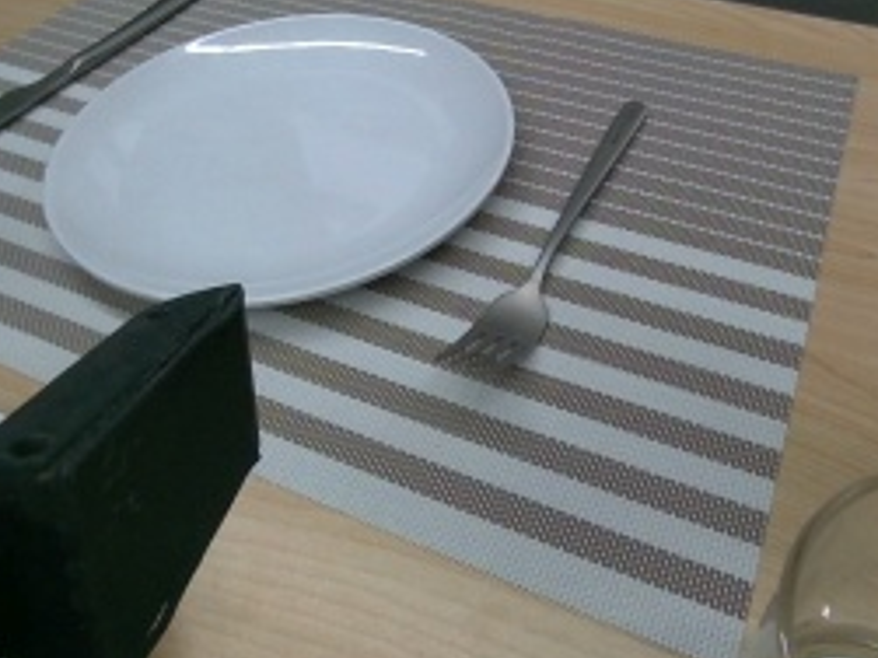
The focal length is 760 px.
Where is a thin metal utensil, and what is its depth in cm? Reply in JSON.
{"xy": [19, 99], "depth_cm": 38.1}
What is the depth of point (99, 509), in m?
0.06
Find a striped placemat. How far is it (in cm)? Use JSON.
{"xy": [575, 474], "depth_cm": 23.9}
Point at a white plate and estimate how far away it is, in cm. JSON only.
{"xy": [288, 155], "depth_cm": 34.4}
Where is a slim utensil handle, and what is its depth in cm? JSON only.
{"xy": [627, 120], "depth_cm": 36.0}
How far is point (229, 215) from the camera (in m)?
0.32
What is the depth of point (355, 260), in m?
0.28
